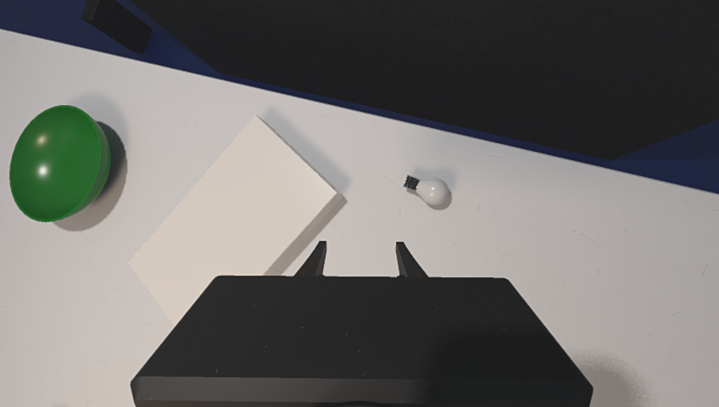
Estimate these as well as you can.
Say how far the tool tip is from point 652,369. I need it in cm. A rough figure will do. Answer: about 28 cm
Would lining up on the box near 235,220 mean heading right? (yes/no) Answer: no
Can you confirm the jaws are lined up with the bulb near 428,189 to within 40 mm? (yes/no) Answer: no
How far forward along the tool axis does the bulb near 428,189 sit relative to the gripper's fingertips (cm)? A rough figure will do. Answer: about 10 cm
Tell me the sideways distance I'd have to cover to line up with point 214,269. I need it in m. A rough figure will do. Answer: left 0.16 m
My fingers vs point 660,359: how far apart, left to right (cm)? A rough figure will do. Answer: right 25 cm
